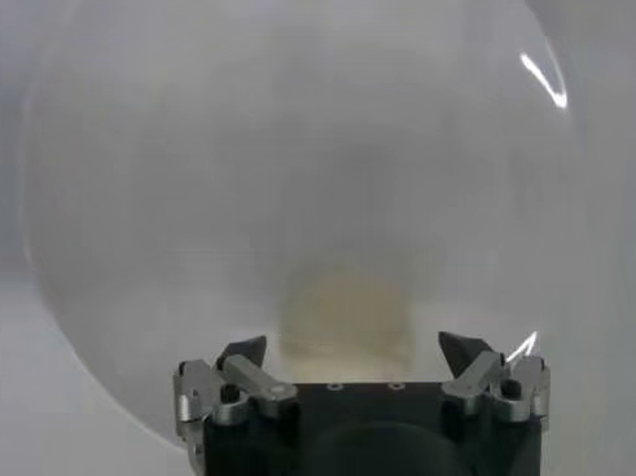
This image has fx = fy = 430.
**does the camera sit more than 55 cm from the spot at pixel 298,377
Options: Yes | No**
No

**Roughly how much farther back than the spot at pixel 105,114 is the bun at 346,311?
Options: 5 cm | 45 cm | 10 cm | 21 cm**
5 cm

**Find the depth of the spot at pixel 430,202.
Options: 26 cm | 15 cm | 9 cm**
26 cm

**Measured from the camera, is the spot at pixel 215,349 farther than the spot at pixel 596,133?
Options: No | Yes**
No

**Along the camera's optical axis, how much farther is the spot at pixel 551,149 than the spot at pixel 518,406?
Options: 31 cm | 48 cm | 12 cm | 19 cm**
12 cm

